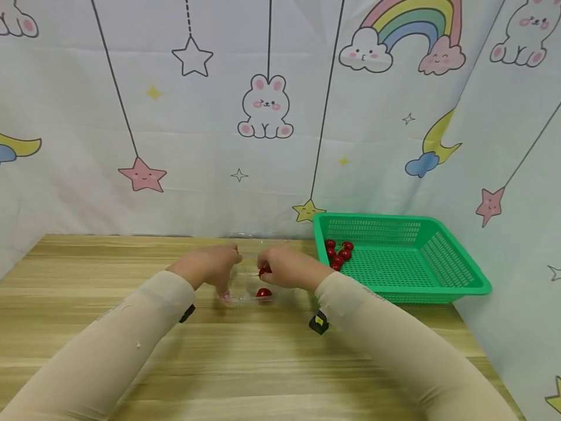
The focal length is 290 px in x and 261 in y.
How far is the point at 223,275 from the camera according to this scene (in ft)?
1.726

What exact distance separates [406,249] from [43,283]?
2.874 feet

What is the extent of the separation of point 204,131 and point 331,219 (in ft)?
1.293

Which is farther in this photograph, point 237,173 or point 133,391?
point 237,173

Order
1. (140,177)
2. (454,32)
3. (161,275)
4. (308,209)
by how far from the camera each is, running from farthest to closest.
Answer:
(308,209), (140,177), (454,32), (161,275)

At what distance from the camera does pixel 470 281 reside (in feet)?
2.010

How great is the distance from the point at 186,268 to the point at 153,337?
0.370 feet

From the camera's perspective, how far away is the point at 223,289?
21.68 inches

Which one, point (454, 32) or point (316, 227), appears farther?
point (316, 227)

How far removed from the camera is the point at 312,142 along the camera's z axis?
24.70 inches

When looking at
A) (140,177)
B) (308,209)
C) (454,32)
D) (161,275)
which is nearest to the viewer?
(161,275)

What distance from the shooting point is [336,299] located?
43.8cm

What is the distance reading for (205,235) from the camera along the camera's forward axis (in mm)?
790

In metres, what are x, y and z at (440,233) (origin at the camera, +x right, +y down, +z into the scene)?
(0.408, 0.065, 0.727)

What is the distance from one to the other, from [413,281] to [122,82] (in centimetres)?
78.5

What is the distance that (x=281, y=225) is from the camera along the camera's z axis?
0.784 meters

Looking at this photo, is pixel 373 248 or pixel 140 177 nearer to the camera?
pixel 140 177

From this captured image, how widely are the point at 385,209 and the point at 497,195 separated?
0.783 ft

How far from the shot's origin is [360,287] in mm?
454

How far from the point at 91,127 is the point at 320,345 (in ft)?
2.147

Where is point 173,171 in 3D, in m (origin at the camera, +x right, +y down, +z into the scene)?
(-0.244, -0.099, 0.653)

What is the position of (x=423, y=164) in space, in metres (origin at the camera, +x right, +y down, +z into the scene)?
(0.339, -0.121, 0.675)

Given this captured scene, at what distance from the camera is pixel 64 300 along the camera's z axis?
58.3 centimetres
